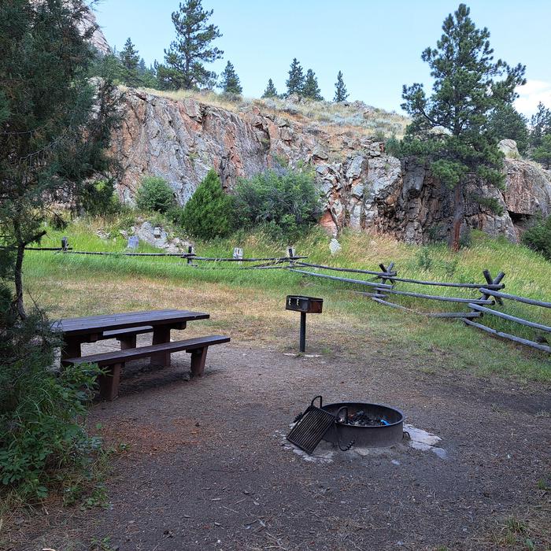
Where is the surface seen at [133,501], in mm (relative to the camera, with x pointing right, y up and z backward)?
(-825, -1314, -3002)

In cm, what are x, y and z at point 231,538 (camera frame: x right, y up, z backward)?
(-23, -136, -269)

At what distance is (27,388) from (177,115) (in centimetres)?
2048

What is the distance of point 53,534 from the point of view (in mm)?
2617

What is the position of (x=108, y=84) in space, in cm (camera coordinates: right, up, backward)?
(-131, 150, -406)

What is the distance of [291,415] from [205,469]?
51.4 inches

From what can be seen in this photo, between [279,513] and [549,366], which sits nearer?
[279,513]

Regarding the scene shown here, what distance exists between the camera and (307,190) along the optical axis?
20719 mm

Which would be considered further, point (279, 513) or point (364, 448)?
point (364, 448)

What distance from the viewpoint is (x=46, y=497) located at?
293cm

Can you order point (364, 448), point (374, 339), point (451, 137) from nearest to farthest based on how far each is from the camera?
point (364, 448)
point (374, 339)
point (451, 137)

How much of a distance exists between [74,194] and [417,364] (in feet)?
16.2

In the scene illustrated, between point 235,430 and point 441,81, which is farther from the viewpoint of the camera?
point 441,81

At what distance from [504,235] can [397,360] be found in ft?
71.7

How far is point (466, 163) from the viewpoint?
23.0m

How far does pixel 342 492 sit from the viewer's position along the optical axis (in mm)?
3225

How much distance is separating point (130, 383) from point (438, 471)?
3.31 meters

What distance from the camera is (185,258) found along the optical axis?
1600 cm

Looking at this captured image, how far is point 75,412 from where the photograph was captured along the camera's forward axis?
333 centimetres

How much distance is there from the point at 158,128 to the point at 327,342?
16106 mm

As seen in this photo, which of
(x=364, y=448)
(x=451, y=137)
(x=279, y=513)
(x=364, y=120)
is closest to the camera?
(x=279, y=513)

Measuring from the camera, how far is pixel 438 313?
10250 millimetres

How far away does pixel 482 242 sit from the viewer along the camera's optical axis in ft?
81.5
